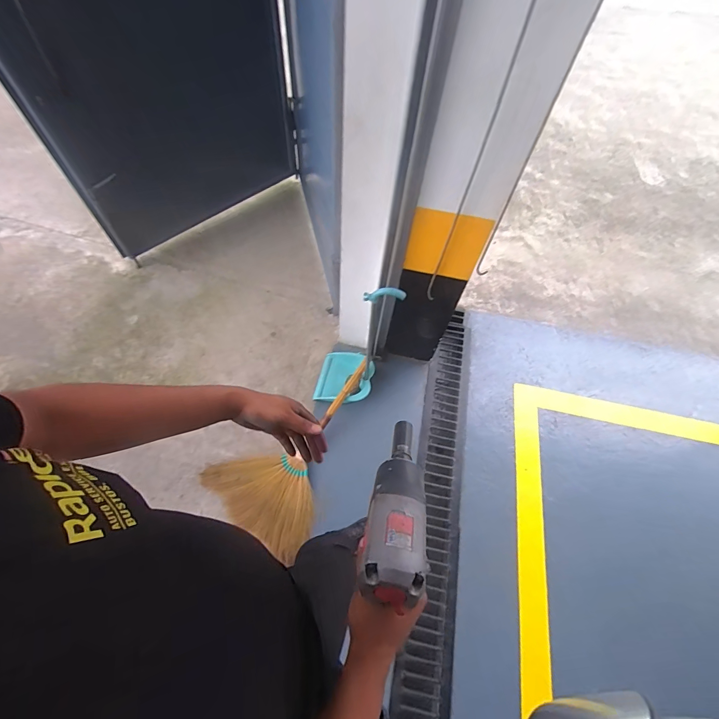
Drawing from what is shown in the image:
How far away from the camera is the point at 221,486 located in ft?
4.654

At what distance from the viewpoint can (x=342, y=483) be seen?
146.5cm

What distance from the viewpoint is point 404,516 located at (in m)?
0.393

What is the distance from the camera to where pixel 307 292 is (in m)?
1.998

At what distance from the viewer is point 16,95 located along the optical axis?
127.3 cm

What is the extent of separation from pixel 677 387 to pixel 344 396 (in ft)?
5.361

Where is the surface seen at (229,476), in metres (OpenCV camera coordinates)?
(-0.526, 0.477, 1.441)

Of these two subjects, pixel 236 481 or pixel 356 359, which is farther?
pixel 356 359

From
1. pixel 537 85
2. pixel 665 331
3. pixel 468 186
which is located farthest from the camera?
pixel 665 331

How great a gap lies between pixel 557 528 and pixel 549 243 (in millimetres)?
1703

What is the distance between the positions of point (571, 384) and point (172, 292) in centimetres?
215.9

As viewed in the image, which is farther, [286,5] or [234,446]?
[286,5]

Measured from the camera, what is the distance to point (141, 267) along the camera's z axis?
2.028m

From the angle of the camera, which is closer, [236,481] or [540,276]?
[236,481]

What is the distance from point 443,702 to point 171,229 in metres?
2.530

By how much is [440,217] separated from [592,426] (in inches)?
50.07

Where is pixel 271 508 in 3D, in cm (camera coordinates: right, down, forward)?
(-34.4, 58.2, 139.3)

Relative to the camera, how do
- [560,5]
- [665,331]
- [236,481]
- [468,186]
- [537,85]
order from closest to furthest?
[560,5] < [537,85] < [468,186] < [236,481] < [665,331]

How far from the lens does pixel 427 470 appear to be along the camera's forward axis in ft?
5.087

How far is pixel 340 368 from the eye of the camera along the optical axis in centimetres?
166.9

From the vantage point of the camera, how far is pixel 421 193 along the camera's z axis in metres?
1.031

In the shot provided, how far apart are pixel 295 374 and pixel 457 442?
804mm

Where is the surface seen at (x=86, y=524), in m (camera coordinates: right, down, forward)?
(-0.170, 0.103, 0.221)
